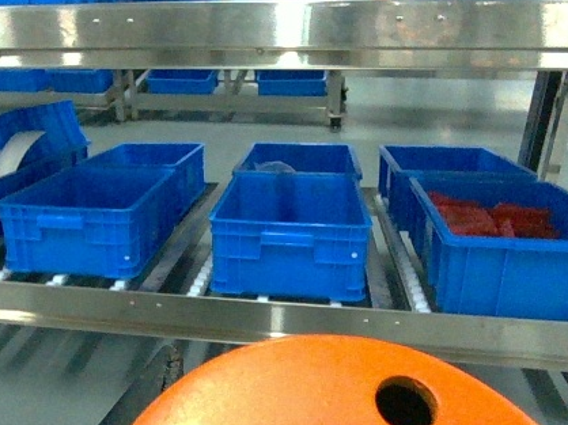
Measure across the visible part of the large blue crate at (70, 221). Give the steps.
Physical span ≈ 45.2 cm
Edges: (1, 219), (172, 224)
Span in pixels = √((172 − 1)² + (224 − 219)²) = 171 px
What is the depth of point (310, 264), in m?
1.111
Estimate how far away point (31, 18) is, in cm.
90.0
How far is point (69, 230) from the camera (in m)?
1.219
